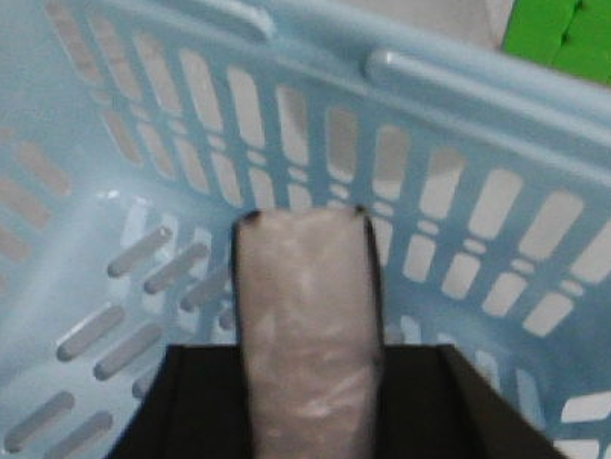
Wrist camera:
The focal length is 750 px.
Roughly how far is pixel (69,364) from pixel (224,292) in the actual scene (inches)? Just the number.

3.2

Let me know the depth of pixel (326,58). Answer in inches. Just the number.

9.0

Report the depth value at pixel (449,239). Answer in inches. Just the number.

11.5

